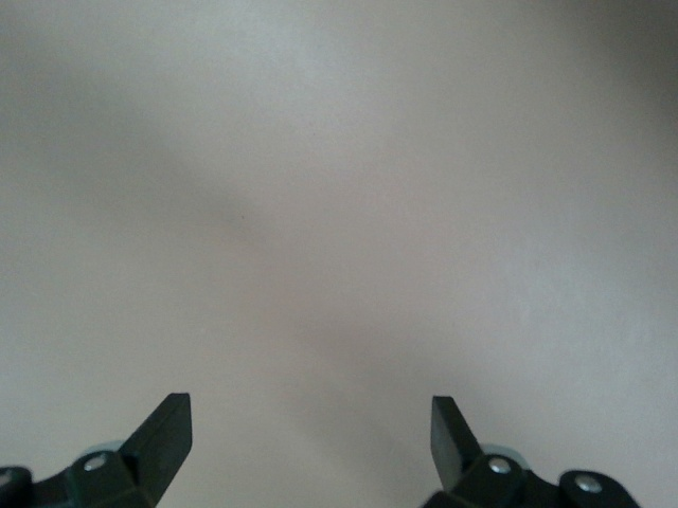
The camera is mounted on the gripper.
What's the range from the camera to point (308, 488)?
39.9 centimetres.
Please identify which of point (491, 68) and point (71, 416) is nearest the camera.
Point (491, 68).
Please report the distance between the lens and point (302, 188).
36.2 centimetres.
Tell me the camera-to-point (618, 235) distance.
35.7 centimetres.
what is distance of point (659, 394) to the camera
37.5 centimetres.
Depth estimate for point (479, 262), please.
36.5 centimetres.
